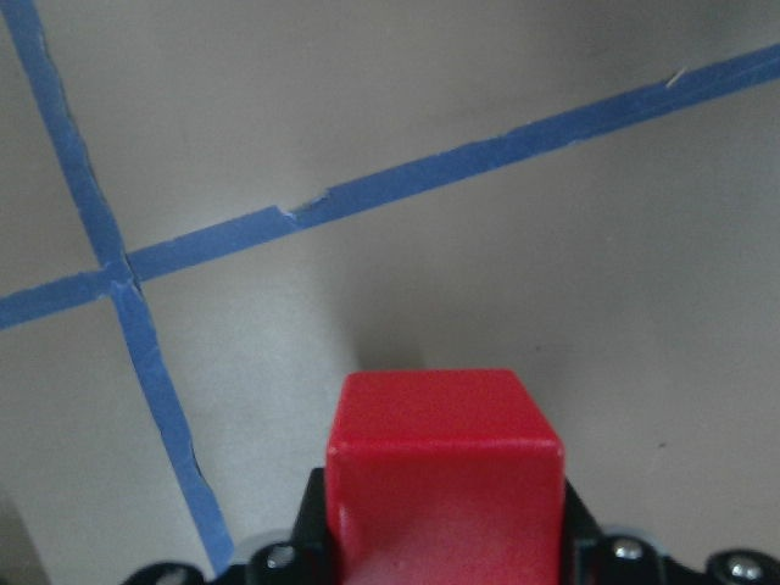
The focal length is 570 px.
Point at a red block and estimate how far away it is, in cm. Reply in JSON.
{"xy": [445, 466], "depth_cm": 11.6}
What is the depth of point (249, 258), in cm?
17.8
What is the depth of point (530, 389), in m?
0.186
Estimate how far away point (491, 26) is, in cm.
16.8
